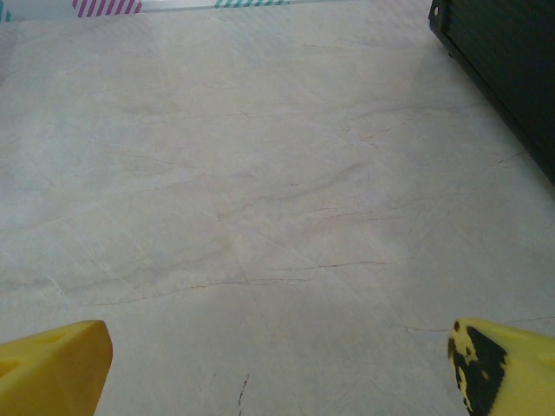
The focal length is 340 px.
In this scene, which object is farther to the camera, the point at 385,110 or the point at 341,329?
the point at 385,110

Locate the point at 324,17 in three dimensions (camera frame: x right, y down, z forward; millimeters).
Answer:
(52, -193, 341)

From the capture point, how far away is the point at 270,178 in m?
0.213

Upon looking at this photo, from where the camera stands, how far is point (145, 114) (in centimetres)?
26.8

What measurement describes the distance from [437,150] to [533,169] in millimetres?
53

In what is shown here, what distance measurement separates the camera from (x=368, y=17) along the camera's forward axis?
331mm

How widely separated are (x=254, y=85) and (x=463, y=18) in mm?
156

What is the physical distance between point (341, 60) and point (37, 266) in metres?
0.267

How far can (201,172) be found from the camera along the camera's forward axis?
222 millimetres

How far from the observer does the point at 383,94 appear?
253mm

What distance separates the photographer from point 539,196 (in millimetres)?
185

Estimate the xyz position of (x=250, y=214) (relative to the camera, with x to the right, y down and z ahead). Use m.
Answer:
(-0.013, 0.003, 0.197)

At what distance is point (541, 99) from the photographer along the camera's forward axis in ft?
0.573

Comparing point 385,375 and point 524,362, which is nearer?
point 524,362

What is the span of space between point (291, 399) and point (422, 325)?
0.065 meters

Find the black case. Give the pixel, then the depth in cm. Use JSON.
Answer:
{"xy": [507, 69], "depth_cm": 19.6}

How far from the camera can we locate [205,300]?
168mm

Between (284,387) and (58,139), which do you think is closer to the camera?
(284,387)
